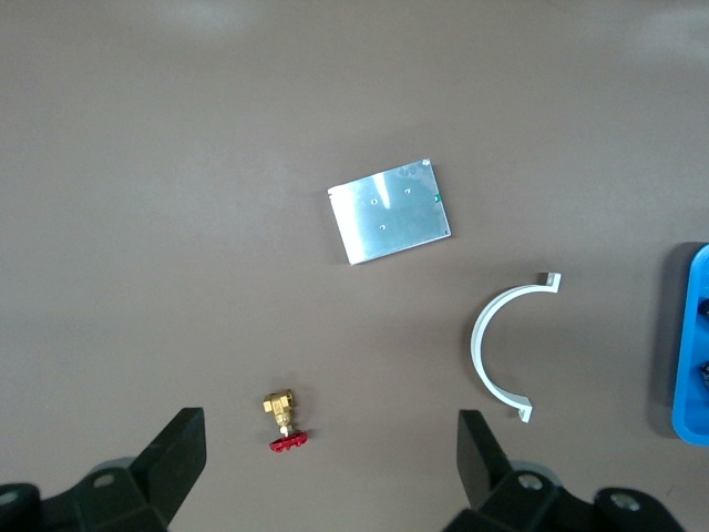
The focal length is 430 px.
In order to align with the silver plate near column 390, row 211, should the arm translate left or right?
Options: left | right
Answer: right
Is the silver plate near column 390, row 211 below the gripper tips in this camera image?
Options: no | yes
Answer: no
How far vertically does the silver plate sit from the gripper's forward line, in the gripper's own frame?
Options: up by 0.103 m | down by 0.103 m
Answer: up by 0.103 m
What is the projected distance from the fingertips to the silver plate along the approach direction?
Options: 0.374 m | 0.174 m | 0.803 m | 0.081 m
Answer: 0.374 m
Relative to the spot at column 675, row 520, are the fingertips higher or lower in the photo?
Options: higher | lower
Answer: higher
